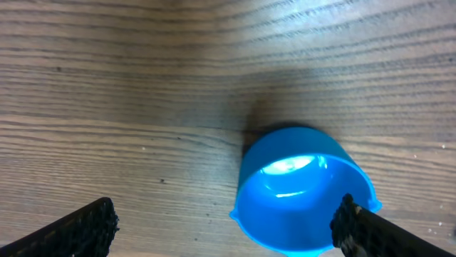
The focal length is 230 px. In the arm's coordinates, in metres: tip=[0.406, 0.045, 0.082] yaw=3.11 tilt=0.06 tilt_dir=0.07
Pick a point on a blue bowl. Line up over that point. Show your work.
Blue bowl: at (300, 171)
Where the gripper would land: (234, 121)
Gap right in the image ≈ 0.054 m
Gap up in the image ≈ -0.042 m
Image right, in the arm's axes = (cos(yaw), sin(yaw)) = (cos(3.11), sin(3.11)) = (-1.000, 0.032)
Image up, in the arm's axes = (-sin(yaw), cos(yaw)) = (-0.032, -1.000)
Move = gap right × image right + gap up × image up = 0.054 × (-1.000, 0.032) + (-0.042) × (-0.032, -1.000) = (-0.053, 0.044) m
Goal = tip + move = (0.406, 0.045) + (-0.053, 0.044) = (0.353, 0.089) m
Distance to move = √((-0.053)² + 0.044²) = 0.069 m
Lined up already (within 0.02 m)? 0.069 ≥ 0.02, so no
